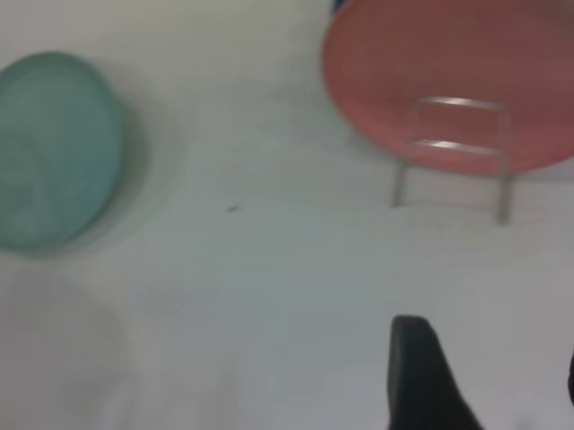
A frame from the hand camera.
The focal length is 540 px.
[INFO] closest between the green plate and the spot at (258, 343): The spot at (258, 343)
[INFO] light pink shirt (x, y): Not in view
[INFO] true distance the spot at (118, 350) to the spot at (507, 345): 31.2cm
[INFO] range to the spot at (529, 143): 41.8cm
